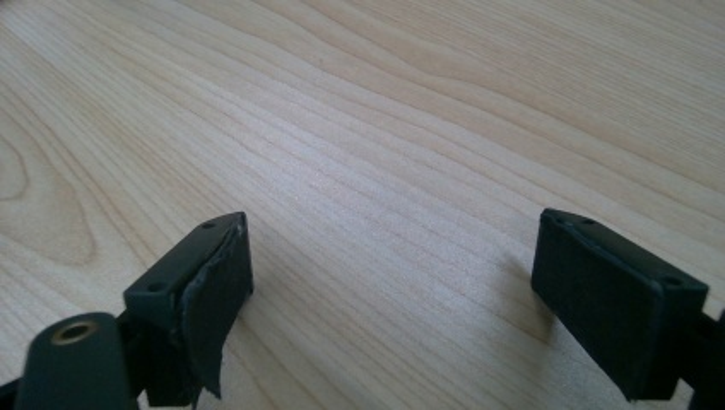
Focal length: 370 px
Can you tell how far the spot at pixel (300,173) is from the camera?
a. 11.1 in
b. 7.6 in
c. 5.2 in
c
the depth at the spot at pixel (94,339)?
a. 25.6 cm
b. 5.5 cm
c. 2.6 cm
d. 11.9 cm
b
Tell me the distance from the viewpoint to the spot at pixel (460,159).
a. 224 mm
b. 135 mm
b
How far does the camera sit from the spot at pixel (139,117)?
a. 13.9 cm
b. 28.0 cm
a
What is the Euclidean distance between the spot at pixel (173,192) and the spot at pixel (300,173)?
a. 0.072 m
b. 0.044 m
b
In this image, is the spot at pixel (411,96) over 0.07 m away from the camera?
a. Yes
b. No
a
